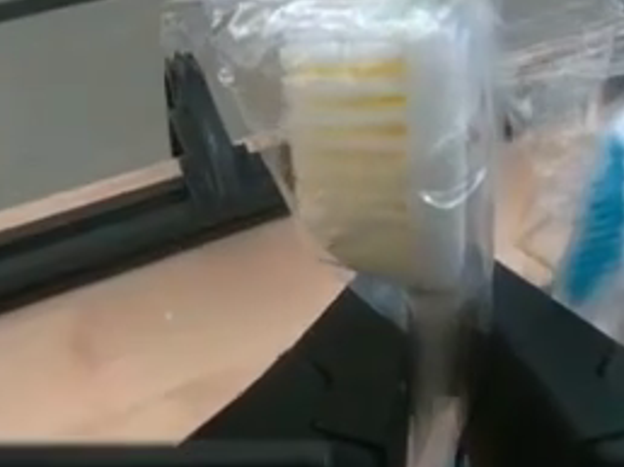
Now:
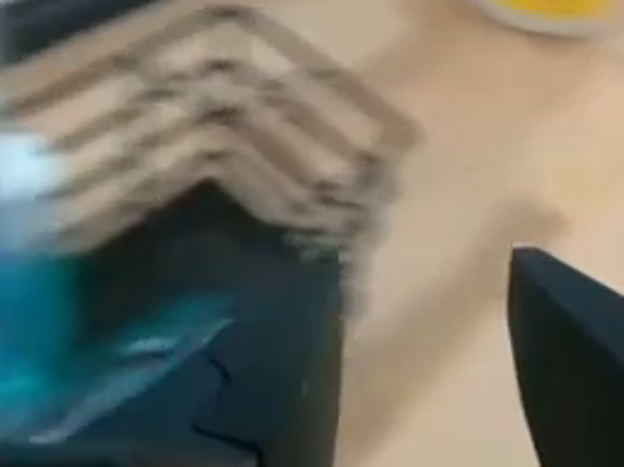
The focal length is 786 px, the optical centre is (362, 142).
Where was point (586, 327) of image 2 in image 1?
on the gripper
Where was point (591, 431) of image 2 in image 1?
on the gripper
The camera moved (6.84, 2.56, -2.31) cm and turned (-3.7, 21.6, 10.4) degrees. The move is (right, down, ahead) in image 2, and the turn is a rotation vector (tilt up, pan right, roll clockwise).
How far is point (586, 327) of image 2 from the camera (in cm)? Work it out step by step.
Same point in image 1: it moves with the camera, so can't triangulate
Estimated depth ~ 8.0 cm
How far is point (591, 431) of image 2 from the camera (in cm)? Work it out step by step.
Same point in image 1: it moves with the camera, so can't triangulate
Estimated depth ~ 7.9 cm
